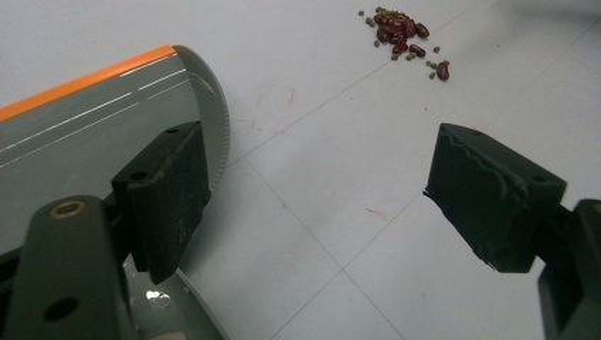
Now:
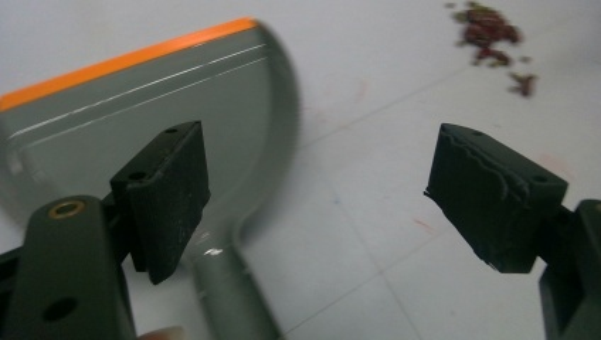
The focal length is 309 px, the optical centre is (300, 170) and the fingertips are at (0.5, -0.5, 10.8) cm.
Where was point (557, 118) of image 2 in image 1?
[475, 94]
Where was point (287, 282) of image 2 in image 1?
[243, 300]
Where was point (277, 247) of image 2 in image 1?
[226, 263]
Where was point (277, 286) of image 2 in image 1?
[232, 307]
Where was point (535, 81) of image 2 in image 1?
[448, 66]
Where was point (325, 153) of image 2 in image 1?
[264, 160]
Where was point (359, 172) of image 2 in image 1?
[302, 172]
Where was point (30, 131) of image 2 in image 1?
out of view
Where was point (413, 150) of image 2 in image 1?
[352, 143]
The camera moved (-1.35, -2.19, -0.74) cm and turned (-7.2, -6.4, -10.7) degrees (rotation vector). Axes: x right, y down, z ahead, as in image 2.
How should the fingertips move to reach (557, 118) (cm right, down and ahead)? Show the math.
Same point in image 1: (475, 94)
Lens distortion: small
With the camera's turn undone = (475, 94) rotated by (7.2, 6.4, 10.7) degrees = (548, 86)
Disparity in y = 86 - 118 = -32 px
Pixels from centre = 86 - 170 = -84 px
Depth = (focal length × move down - pixels from centre × move ahead) / disparity = (309 × (-2.19) - (-84) × (-0.74)) / (-32) = (-676.71 - 62.16) / (-32) = -738.87 / (-32) = 23.1 cm
Right of the camera ≈ 19.5 cm
Down from the camera ≈ -3.9 cm
Offset = (right, down, depth) - fingertips = (19.5, -3.9, 23.1) - (0.5, -0.5, 10.8) = (19.0, -3.4, 12.3) cm
If I closed now, would that point be between the fingertips? no
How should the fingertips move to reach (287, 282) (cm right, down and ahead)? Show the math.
Same point in image 1: (243, 300)
Lens distortion: small
With the camera's turn undone = (243, 300) rotated by (7.2, 6.4, 10.7) degrees = (261, 246)
Disparity in y = 246 - 282 = -36 px
Pixels from centre = 246 - 170 = 76 px
Depth = (focal length × move down - pixels from centre × move ahead) / disparity = (309 × (-2.19) - 76 × (-0.74)) / (-36) = (-676.71 - (-56.24)) / (-36) = -620.47 / (-36) = 17.2 cm
Right of the camera = (x - centre x) × depth / focal length = (287 - 300) × 17.2 / 309 = -0.7 cm
Down from the camera = (y - centre y) × depth / focal length = (282 - 170) × 17.2 / 309 = 6.2 cm
Offset = (right, down, depth) - fingertips = (-0.7, 6.2, 17.2) - (0.5, -0.5, 10.8) = (-1.2, 6.7, 6.4) cm
If I closed now, would that point be between the fingertips? no
